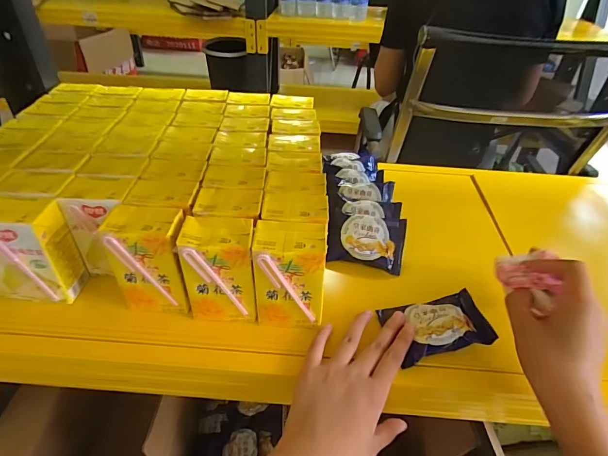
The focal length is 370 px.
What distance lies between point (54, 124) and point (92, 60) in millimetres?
2333

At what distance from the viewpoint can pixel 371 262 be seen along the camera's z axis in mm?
438

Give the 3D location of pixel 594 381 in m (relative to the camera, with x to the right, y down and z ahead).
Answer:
(0.216, 0.114, 0.278)

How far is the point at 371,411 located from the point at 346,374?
3.4 cm

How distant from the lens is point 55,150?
1.390ft

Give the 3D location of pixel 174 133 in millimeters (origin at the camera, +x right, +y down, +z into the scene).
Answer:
(-163, -119, 474)

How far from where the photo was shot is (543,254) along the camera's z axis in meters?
0.349

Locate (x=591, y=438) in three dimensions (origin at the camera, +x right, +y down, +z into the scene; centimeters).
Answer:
(20.0, 14.7, 26.1)

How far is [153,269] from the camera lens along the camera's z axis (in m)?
0.351

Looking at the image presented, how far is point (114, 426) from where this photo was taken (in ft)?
2.130

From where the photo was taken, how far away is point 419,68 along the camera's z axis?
0.688 metres

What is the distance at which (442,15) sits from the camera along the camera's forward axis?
0.880m

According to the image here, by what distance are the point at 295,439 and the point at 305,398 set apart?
32mm

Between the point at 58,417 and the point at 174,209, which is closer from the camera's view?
the point at 174,209

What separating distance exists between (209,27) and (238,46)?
13.7cm

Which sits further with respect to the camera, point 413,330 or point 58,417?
point 58,417

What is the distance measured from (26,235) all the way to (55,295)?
76mm

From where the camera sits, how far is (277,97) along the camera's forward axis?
57.3 centimetres

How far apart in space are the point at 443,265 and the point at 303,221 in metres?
0.245

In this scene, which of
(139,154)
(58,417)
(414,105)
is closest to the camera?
(139,154)

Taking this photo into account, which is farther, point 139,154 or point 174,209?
point 139,154

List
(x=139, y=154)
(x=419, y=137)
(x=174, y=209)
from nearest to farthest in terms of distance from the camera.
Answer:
(x=174, y=209)
(x=139, y=154)
(x=419, y=137)

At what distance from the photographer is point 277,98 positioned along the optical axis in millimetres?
573
